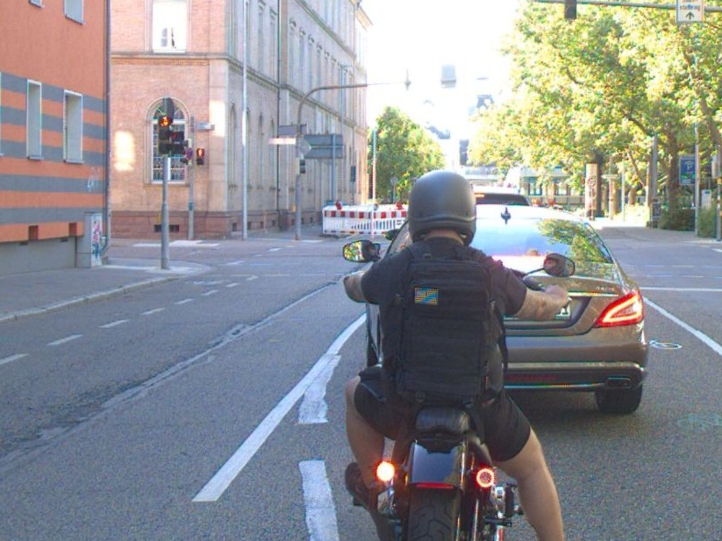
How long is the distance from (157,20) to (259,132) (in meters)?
7.76

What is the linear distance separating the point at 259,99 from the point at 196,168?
7.59 meters

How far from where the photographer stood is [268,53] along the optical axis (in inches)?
2268

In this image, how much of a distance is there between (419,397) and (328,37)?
72.3 metres

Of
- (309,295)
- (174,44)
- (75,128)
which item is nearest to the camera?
(309,295)

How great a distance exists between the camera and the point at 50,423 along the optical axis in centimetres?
1029

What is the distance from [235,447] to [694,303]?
1297 centimetres

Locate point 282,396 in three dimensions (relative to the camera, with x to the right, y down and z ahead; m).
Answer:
(-0.60, 0.93, 11.23)

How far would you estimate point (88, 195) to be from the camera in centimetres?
3051

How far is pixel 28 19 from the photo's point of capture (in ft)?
86.8

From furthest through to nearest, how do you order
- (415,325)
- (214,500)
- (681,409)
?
(681,409) → (214,500) → (415,325)

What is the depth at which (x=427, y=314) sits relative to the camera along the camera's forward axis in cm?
483

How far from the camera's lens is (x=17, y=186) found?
2598 centimetres

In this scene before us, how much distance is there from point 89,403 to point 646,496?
531 centimetres

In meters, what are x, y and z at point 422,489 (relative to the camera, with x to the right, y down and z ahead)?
(0.19, 0.65, 4.48)

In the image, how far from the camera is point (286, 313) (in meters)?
19.4

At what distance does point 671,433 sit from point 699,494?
2.09 meters

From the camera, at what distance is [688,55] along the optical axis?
177 ft

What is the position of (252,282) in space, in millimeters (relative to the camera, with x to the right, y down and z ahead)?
(-1978, 211, 26386)

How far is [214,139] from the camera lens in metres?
48.8

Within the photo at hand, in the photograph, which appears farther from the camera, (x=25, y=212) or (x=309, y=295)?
(x=25, y=212)

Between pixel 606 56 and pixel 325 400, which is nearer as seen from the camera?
pixel 325 400

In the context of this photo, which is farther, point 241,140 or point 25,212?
point 241,140
